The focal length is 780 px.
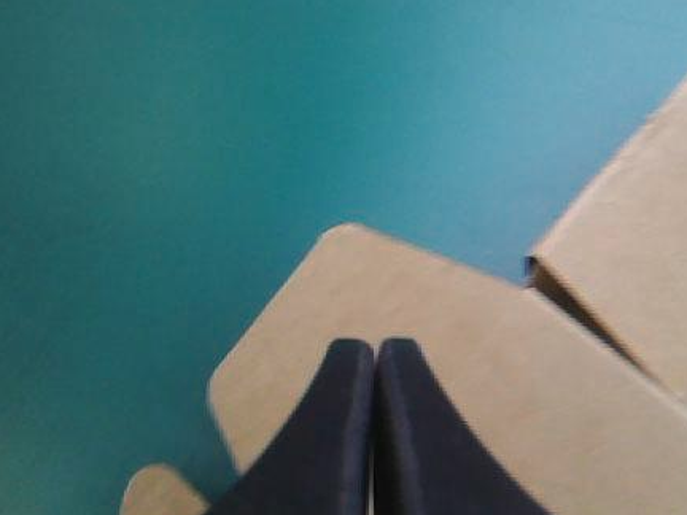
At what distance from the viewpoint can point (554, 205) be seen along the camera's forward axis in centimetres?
48.2

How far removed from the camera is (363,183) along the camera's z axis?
1.677 ft

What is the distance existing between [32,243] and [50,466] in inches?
5.81

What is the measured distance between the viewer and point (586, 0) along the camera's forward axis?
0.535 meters

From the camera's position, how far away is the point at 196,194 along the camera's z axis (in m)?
0.529

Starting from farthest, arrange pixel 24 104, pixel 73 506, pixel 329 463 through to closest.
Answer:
pixel 24 104 → pixel 73 506 → pixel 329 463

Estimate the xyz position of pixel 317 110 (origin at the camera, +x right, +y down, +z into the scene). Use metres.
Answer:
(-0.018, -0.102, 0.539)

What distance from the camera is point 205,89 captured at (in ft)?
1.839

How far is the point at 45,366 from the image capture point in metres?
0.498

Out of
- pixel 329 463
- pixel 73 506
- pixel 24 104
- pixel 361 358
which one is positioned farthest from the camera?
pixel 24 104

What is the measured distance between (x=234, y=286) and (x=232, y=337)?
0.033m

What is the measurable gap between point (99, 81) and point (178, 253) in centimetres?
16.1

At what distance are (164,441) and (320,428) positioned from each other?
397 mm

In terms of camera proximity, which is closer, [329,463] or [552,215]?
[329,463]

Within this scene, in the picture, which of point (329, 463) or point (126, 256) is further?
point (126, 256)

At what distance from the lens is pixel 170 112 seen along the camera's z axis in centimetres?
55.8

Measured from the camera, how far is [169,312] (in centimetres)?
49.8

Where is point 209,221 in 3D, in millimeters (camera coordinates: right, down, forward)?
(-88, -24, 519)

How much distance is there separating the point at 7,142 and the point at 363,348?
52.5cm

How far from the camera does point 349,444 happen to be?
0.294ft

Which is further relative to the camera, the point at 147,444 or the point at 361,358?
the point at 147,444

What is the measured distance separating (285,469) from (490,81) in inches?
18.64

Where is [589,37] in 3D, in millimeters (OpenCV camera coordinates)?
(168, -150, 524)
